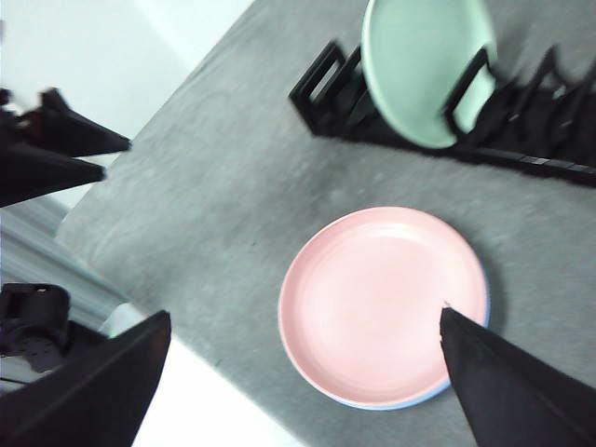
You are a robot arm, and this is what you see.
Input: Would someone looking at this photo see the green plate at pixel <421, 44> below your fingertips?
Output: no
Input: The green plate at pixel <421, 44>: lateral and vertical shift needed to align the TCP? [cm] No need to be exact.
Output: right 13, up 9
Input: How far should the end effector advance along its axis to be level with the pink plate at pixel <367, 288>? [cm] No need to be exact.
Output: 28
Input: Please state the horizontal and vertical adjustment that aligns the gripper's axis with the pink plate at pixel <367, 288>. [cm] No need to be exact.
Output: right 6, down 15
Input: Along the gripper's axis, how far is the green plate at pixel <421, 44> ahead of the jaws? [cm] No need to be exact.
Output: 39
